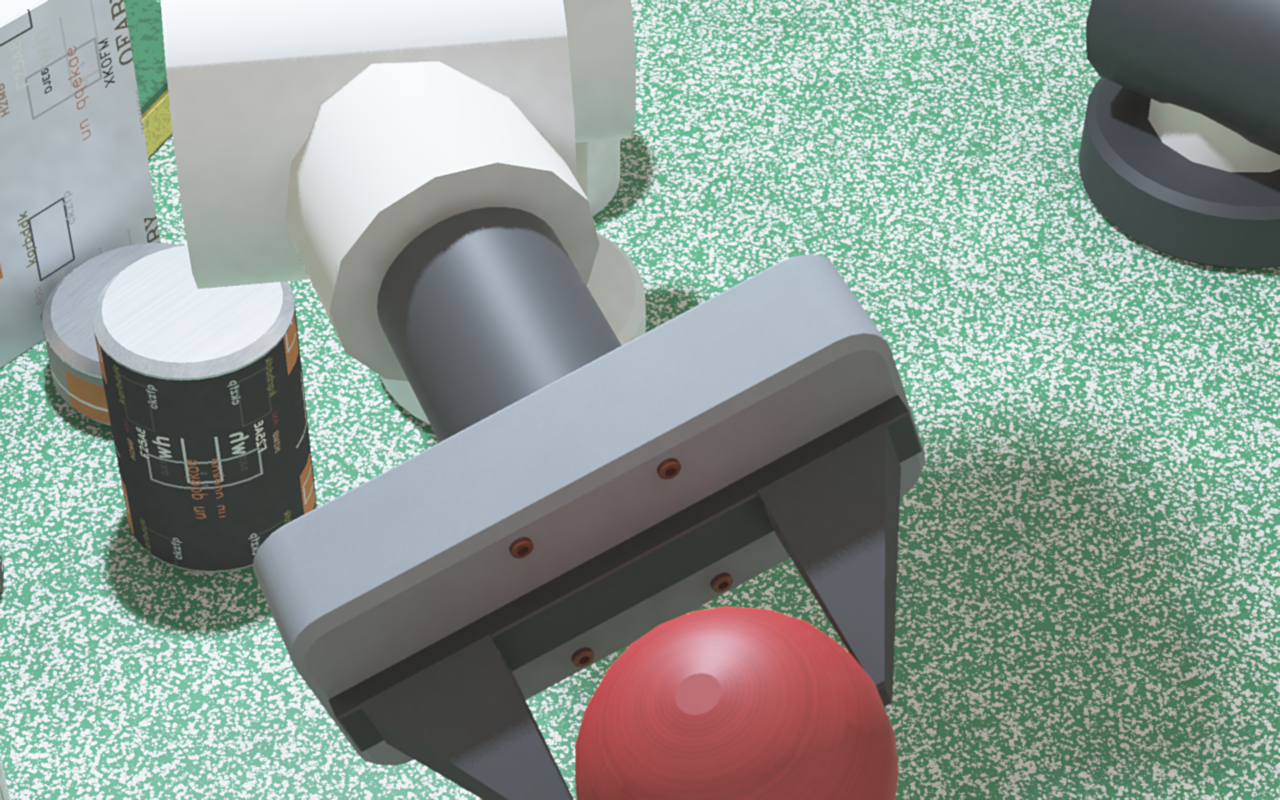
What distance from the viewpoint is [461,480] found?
1.796 ft

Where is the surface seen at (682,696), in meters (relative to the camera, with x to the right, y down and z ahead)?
(0.008, 0.055, 0.496)

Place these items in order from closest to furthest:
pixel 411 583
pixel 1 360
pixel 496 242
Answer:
pixel 411 583, pixel 496 242, pixel 1 360

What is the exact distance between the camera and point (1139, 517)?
105.8cm

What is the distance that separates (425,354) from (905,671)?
450 mm

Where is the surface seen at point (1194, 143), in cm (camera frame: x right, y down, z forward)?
(24.1, -11.2, 116.2)

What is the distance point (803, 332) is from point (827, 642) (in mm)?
70

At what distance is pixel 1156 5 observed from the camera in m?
1.124

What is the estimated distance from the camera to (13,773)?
0.962 m

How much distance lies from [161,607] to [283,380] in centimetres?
10.6

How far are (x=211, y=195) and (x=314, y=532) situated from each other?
0.113 metres

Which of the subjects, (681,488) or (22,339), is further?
(22,339)

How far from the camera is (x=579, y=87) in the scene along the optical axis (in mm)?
984

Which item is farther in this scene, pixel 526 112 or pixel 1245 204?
pixel 1245 204

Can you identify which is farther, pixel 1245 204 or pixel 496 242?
pixel 1245 204

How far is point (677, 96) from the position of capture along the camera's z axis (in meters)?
1.259

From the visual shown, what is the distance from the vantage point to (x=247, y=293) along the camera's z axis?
3.236 ft

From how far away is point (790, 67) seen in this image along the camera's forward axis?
1276 millimetres

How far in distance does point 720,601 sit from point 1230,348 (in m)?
0.263

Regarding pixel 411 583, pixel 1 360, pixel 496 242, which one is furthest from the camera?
pixel 1 360

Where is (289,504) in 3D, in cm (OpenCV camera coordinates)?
(-13.5, 4.0, 102.6)

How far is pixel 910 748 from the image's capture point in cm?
97.2

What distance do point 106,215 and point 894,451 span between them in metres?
0.637
